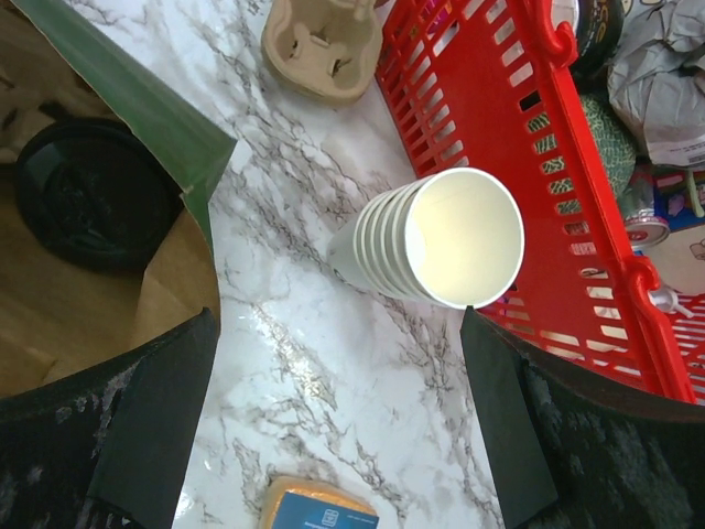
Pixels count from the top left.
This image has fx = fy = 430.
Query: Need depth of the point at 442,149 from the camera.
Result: Approx. 40.7 cm.
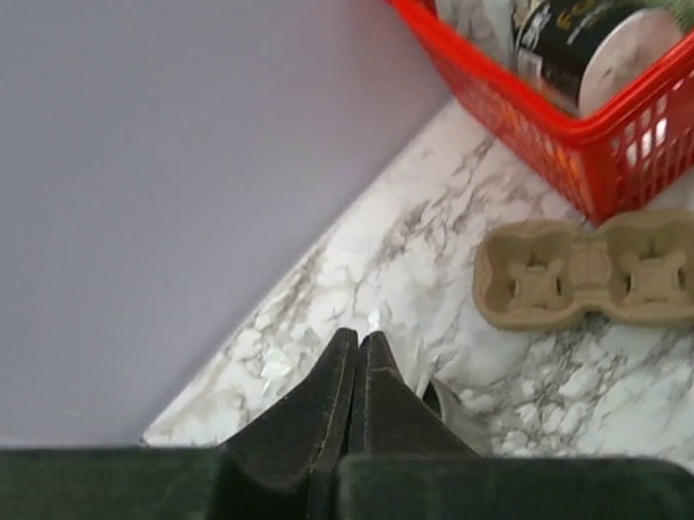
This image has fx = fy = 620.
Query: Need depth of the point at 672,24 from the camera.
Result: Approx. 46.6 cm.
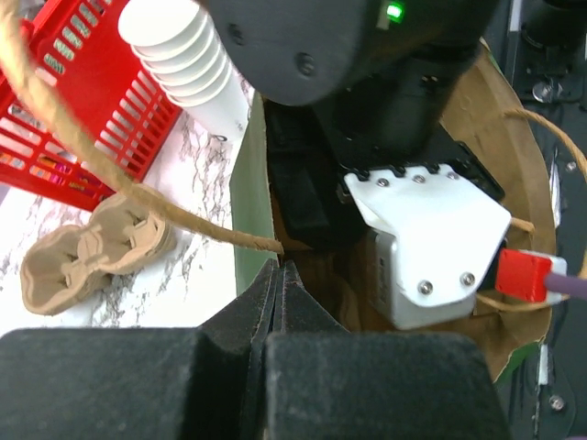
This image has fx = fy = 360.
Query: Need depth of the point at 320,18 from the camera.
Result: Approx. 8.3 cm.
